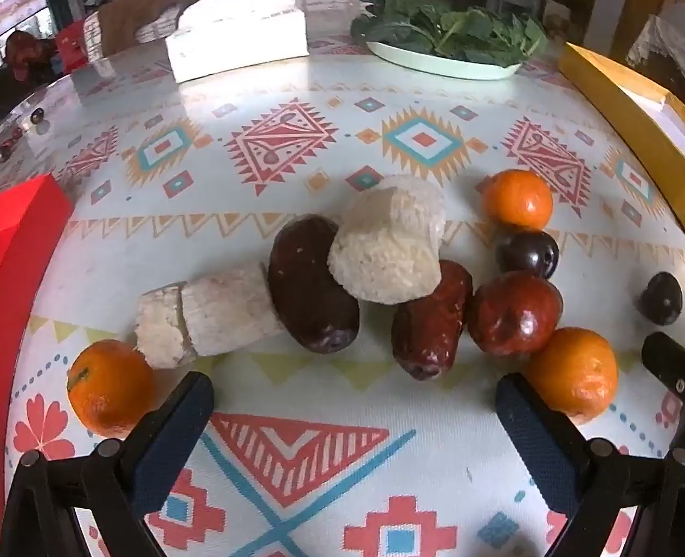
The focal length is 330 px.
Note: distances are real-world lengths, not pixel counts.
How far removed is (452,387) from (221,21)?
35.0cm

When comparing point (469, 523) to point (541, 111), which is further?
point (541, 111)

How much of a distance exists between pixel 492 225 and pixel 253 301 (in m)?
0.118

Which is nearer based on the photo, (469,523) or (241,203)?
(469,523)

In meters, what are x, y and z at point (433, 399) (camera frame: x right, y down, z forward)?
(0.032, 0.043, 0.109)

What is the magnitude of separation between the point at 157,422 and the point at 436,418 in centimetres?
8.9

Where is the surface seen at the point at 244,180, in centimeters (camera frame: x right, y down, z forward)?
(-5.5, -5.5, 17.6)

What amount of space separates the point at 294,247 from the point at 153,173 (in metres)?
0.144

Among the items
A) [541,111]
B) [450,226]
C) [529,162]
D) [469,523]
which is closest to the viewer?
[469,523]

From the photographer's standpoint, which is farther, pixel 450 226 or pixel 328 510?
pixel 450 226

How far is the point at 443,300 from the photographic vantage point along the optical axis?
0.327 feet

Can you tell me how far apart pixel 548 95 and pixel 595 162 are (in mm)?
112

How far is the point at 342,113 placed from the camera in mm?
212

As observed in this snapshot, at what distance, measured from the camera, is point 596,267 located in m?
0.137

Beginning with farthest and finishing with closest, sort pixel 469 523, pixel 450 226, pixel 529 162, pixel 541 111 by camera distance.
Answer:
pixel 541 111 > pixel 529 162 > pixel 450 226 > pixel 469 523

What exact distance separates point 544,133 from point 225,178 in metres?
0.231

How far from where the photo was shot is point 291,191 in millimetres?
168

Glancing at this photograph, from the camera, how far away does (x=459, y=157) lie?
183mm

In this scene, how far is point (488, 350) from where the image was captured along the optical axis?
0.097 meters

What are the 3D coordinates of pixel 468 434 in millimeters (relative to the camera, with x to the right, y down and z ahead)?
(44, 54, 102)

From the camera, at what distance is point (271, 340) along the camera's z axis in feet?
0.406

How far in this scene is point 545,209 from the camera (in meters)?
0.126

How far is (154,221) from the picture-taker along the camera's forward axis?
0.163 m
